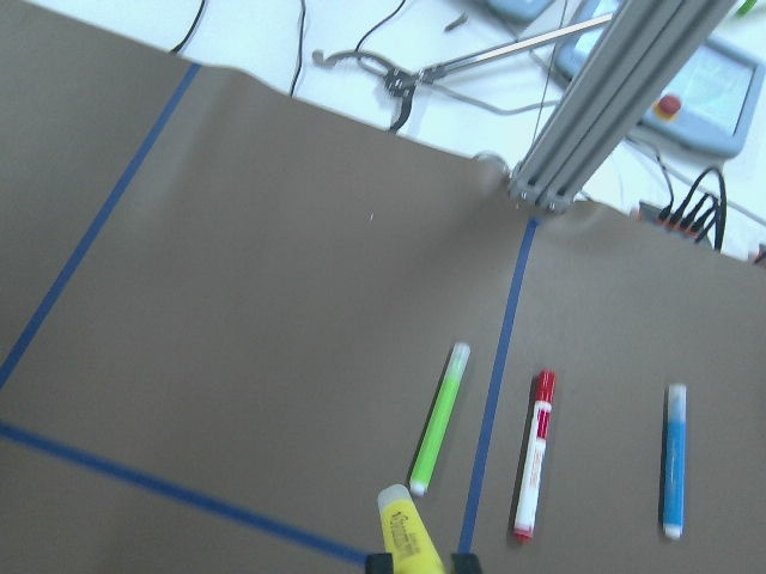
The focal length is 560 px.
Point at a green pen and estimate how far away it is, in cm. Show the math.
Position in the image: (459, 359)
Edge pixels: (415, 494), (465, 343)
Span in the image = sqrt((465 - 415)^2 + (494 - 343)^2) = 159 px
Actual span: about 14.3 cm
Distance from the camera = focal length * actual span / span in the image = 560 * 14.3 / 159 = 50.4 cm
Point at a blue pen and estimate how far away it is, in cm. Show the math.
Position in the image: (676, 391)
Edge pixels: (673, 538), (676, 384)
Span in the image = sqrt((676 - 673)^2 + (538 - 384)^2) = 154 px
Actual span: about 14.0 cm
Distance from the camera = focal length * actual span / span in the image = 560 * 14.0 / 154 = 50.9 cm
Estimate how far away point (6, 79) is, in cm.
56.3
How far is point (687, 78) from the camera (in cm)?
83.1
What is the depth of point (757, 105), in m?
0.876
